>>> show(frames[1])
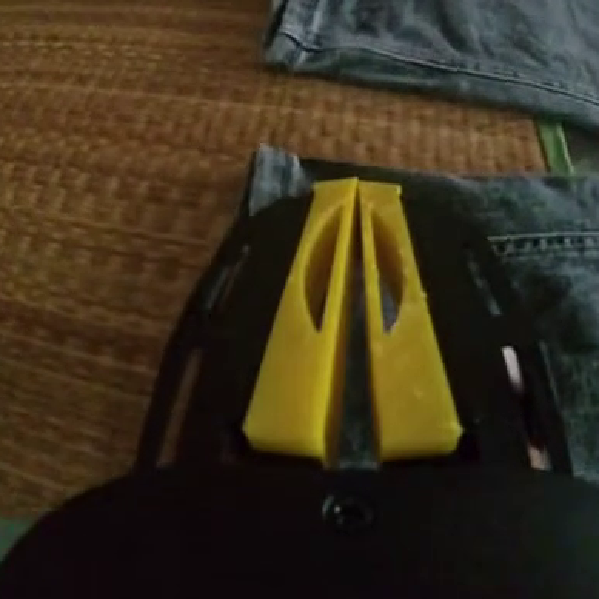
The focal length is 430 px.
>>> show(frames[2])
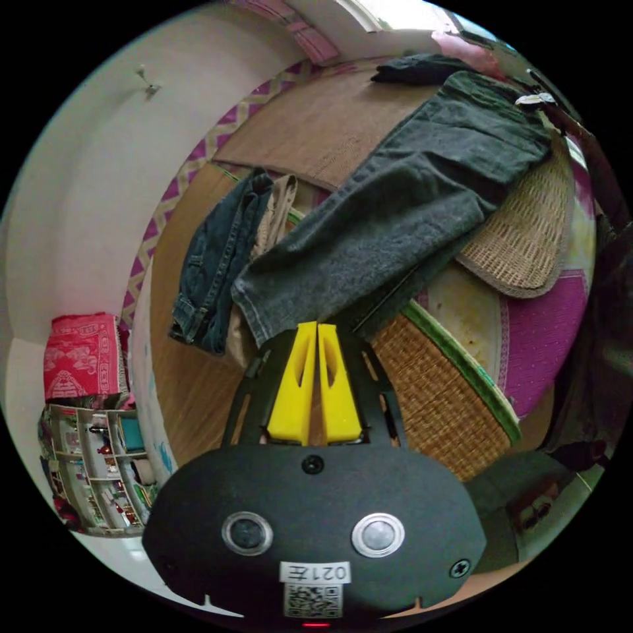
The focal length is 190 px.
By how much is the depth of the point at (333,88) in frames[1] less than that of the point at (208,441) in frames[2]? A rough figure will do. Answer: 7in.
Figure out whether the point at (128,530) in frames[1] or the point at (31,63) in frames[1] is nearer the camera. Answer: The point at (128,530) in frames[1].
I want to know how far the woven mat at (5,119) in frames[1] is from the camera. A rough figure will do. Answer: 9in.
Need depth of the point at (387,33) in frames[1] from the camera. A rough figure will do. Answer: 9in.
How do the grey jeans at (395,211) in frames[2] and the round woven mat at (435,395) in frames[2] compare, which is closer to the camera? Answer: The round woven mat.
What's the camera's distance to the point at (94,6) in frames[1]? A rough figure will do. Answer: 10in.
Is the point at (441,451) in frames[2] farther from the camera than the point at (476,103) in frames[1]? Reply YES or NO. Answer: NO.
